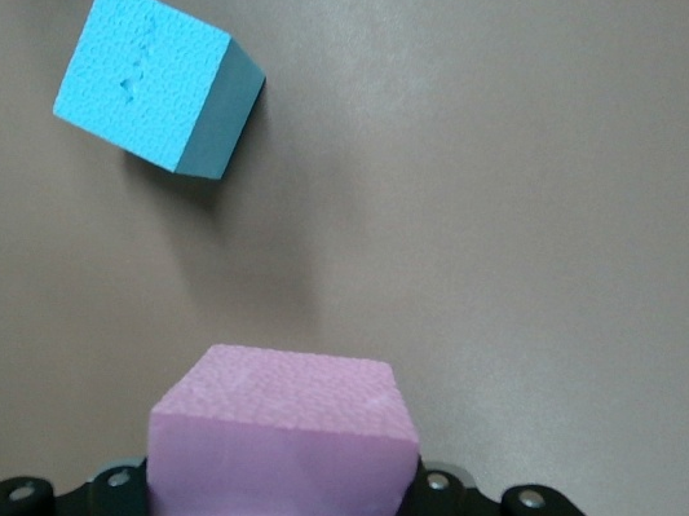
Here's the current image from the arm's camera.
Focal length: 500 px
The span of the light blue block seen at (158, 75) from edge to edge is 80 mm.
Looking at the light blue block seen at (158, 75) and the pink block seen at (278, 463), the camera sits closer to the pink block.
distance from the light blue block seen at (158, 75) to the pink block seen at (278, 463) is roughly 161 mm
